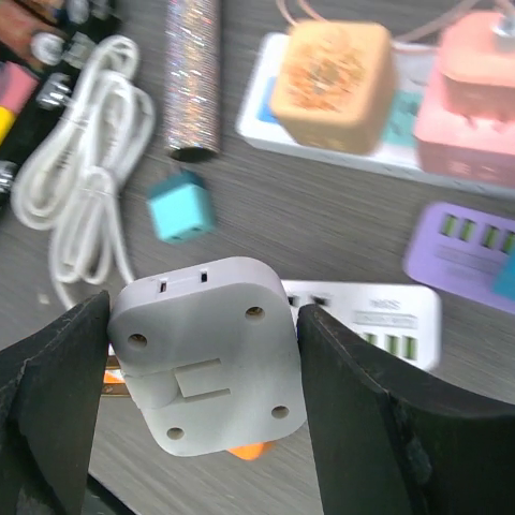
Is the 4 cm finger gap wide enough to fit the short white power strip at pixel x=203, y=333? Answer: no
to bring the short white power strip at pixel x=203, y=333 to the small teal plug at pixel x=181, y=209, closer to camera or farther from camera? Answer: farther
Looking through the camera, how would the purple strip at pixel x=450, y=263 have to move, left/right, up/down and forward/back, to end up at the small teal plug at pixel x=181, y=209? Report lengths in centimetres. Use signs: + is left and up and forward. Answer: 15.7, 3.9, 8.7
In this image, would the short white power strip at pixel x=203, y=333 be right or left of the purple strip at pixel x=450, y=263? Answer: left
